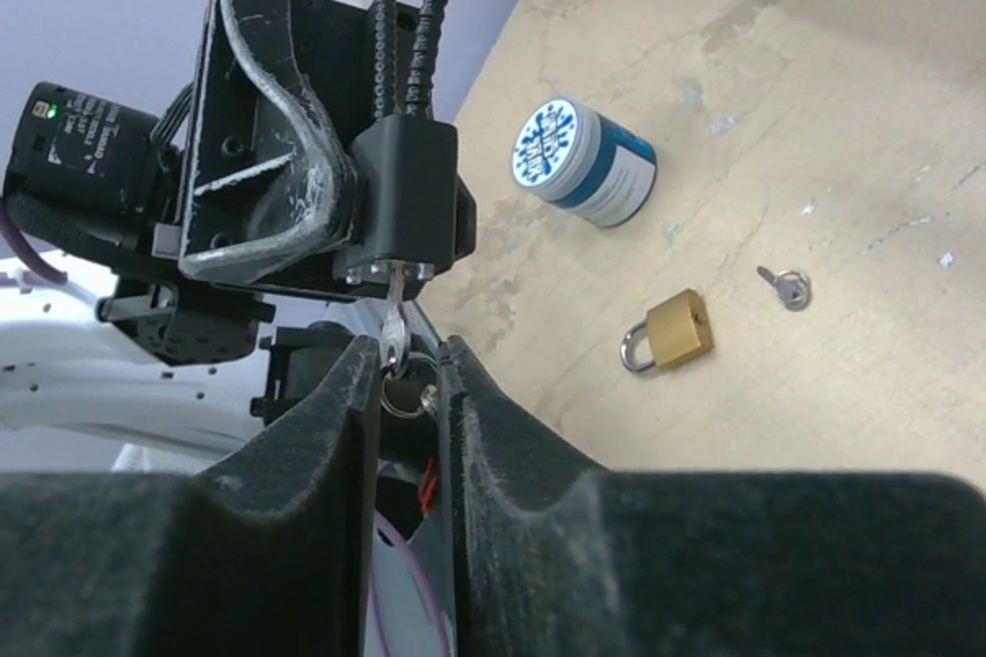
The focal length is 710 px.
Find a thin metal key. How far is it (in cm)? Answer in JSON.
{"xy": [790, 281], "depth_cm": 35.0}
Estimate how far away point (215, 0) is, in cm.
21.9
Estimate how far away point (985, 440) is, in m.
0.264
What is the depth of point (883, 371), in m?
0.302
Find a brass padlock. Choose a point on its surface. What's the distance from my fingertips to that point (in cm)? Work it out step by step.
Where the fingertips would meet: pixel (407, 349), depth ≈ 15.0 cm
Brass padlock: pixel (674, 326), depth ≈ 38.9 cm
Forward = object depth − fingertip depth = 38.9 − 15.0 = 23.9 cm
Right of the fingertips ≈ 14.4 cm
Down from the fingertips ≈ 1.2 cm
Total distance = √(forward² + right² + down²) = √(23.9² + 14.4² + 1.2²) = 27.9 cm
